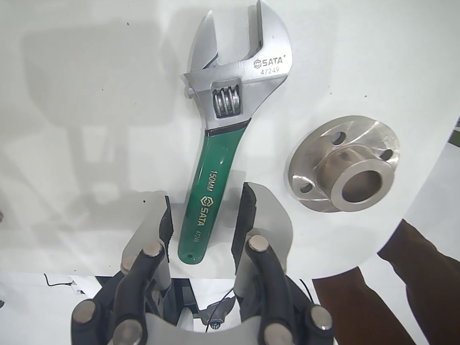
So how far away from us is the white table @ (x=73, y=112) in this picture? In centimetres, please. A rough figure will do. Somewhere near 10 centimetres.
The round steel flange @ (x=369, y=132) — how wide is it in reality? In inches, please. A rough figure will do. 2 inches
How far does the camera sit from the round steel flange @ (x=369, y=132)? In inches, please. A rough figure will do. I'd estimate 4 inches.
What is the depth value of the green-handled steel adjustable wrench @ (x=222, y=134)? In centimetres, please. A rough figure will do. The green-handled steel adjustable wrench @ (x=222, y=134) sits about 10 centimetres away.
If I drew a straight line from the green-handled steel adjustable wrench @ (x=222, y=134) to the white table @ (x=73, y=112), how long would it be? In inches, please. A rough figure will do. It comes to 3 inches.
